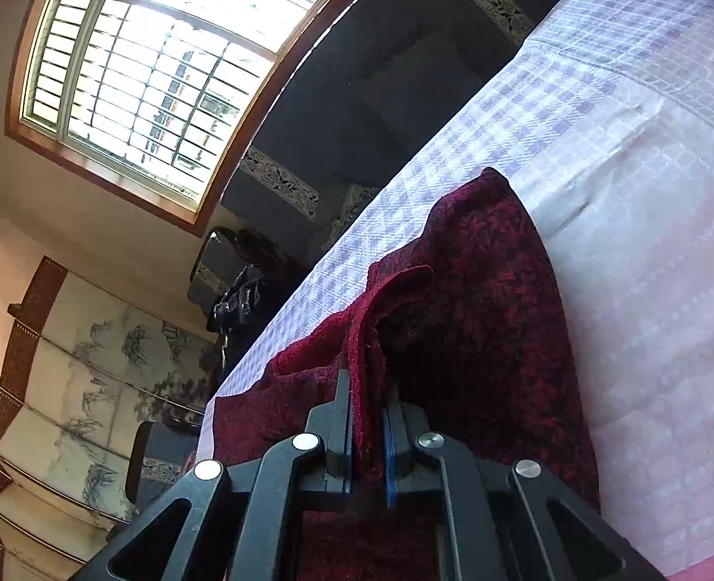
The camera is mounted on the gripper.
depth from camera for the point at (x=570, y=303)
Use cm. Roughly 11.0 cm.
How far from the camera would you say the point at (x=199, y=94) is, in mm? 1056 mm, roughly.
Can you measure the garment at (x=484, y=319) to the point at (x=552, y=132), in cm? They're about 13.2 cm apart.
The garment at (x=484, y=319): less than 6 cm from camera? No.
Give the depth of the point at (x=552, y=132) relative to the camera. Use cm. Its depth is about 14.8 cm.
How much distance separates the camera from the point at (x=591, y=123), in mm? Its depth is about 123 mm.
